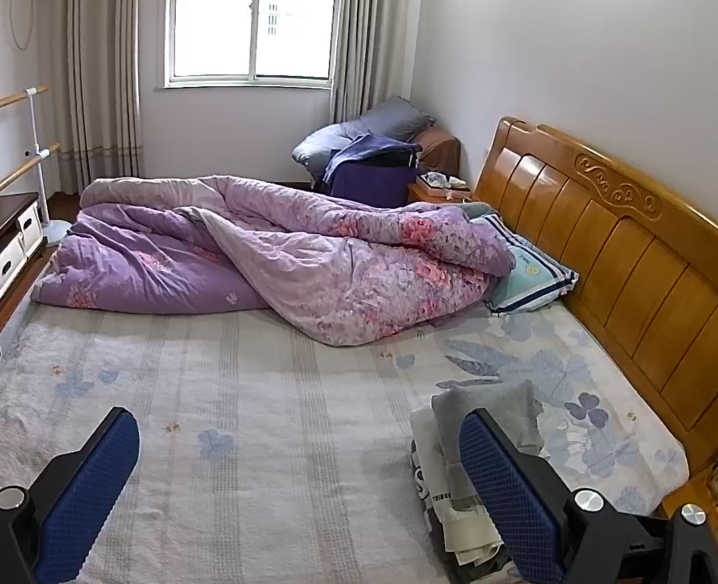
Does the gap between the lens and point (331, 448) exceed 50 centimetres? Yes or no?
Answer: yes
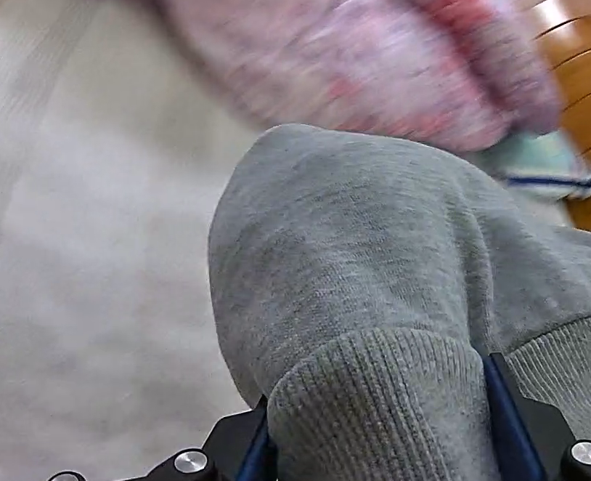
Does the gap between the lens and point (202, 274) exceed 89 centimetres? Yes or no?
Answer: no
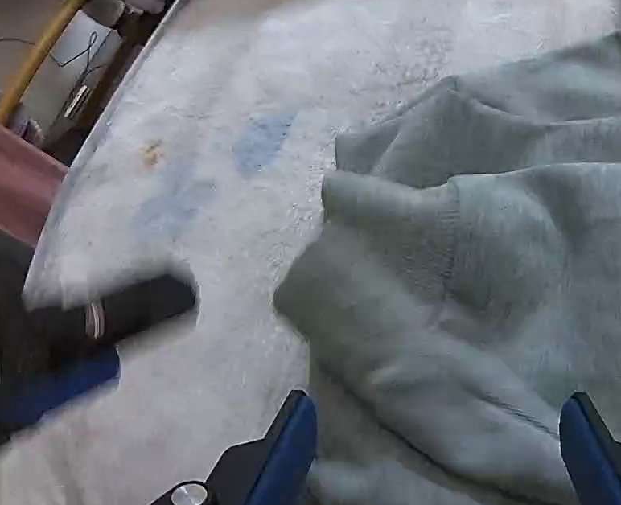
Does the gap between the lens and point (372, 320) exceed 30 centimetres? Yes or no?
Answer: no
